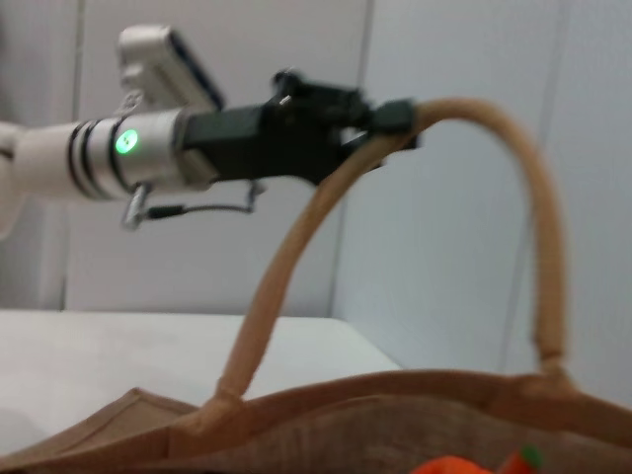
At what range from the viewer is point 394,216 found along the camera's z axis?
0.816 m

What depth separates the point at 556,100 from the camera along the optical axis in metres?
0.547

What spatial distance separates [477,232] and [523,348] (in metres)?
0.136

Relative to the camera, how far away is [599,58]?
0.503 meters

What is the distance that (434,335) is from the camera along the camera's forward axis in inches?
28.22

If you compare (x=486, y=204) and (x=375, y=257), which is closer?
(x=486, y=204)

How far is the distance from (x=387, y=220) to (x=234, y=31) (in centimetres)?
34.1

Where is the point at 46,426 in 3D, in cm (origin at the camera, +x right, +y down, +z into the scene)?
(-24.0, 16.4, 52.6)

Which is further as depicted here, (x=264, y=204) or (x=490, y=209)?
(x=264, y=204)

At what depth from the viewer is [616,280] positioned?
478 mm

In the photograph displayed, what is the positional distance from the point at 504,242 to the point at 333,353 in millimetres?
292

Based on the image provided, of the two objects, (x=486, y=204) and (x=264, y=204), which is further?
(x=264, y=204)

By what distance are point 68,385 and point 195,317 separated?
0.279 meters

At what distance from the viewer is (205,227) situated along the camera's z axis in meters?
0.877

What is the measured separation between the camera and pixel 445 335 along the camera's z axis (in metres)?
0.698

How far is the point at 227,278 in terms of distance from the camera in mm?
903

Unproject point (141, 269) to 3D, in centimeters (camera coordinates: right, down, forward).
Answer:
(-25.8, 4.4, 85.5)
